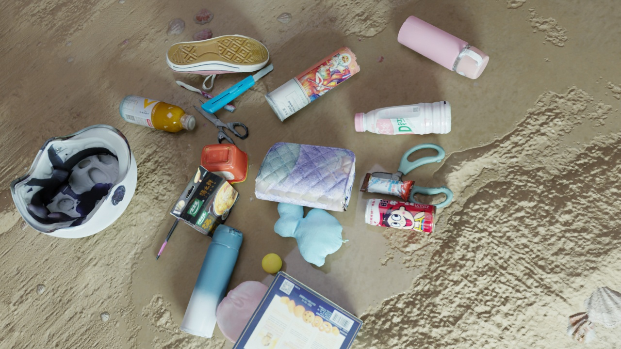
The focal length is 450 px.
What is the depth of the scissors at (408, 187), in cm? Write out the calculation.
Opposite edges: (362, 189), (450, 189)
Actual size across the line of sight ≈ 18.1 cm
Apparent size = 450 − 362 = 88 px
Distance = focal length × actual size ÷ apparent size = 450 × 18.1 ÷ 88 = 92.6 cm
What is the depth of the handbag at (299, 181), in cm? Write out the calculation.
Opposite edges: (259, 167), (353, 182)
Actual size across the line of sight ≈ 19.6 cm
Apparent size = √((353 − 259)² + (182 − 167)²) = 95 px
Distance = focal length × actual size ÷ apparent size = 450 × 19.6 ÷ 95 = 92.8 cm
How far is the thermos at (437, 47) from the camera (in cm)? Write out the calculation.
Opposite edges: (400, 27), (484, 69)
Actual size across the line of sight ≈ 20.5 cm
Apparent size = √((484 − 400)² + (69 − 27)²) = 94 px
Distance = focal length × actual size ÷ apparent size = 450 × 20.5 ÷ 94 = 98.1 cm
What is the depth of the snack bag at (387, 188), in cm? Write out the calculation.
Opposite edges: (363, 181), (410, 191)
Actual size across the line of sight ≈ 9.8 cm
Apparent size = √((410 − 363)² + (191 − 181)²) = 48 px
Distance = focal length × actual size ÷ apparent size = 450 × 9.8 ÷ 48 = 91.9 cm
